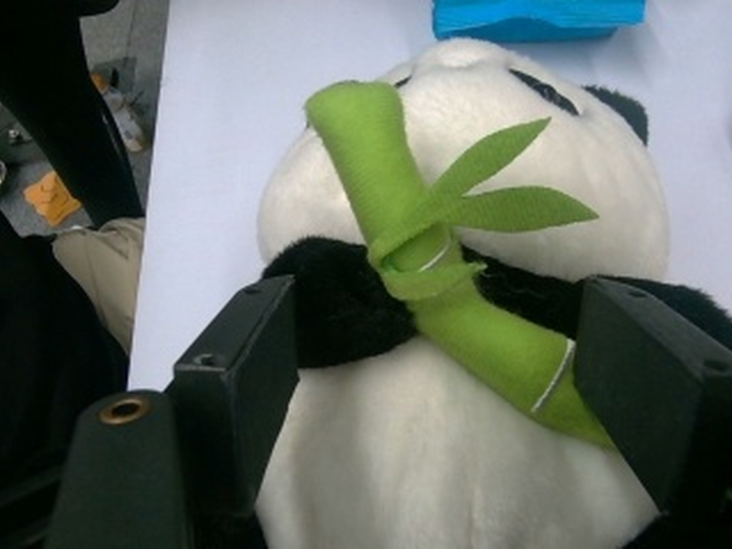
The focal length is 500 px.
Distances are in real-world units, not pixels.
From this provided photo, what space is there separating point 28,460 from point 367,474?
0.829 ft

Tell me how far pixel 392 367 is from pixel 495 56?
0.102 meters

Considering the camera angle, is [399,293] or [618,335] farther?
[399,293]

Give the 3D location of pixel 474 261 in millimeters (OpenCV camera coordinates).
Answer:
(27, -3, 121)

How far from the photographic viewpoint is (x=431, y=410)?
3.99 inches

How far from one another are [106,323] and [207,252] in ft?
0.489

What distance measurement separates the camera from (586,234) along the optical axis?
0.126 metres

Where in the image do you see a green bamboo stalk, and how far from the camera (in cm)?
(408, 229), 10.1 cm

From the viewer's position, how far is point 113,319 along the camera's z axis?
0.360 metres

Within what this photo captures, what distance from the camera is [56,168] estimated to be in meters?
0.497

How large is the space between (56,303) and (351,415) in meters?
0.281

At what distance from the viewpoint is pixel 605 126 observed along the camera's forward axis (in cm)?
14.1

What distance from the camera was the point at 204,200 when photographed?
277 mm

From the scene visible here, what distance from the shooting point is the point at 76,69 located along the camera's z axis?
0.411m

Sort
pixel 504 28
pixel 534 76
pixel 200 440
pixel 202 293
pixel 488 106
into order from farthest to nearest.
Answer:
pixel 504 28 → pixel 202 293 → pixel 534 76 → pixel 488 106 → pixel 200 440

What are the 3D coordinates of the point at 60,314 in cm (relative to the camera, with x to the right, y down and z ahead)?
(-18.8, 2.5, 31.4)

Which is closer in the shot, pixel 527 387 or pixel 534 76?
pixel 527 387

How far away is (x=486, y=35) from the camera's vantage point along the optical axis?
285 millimetres
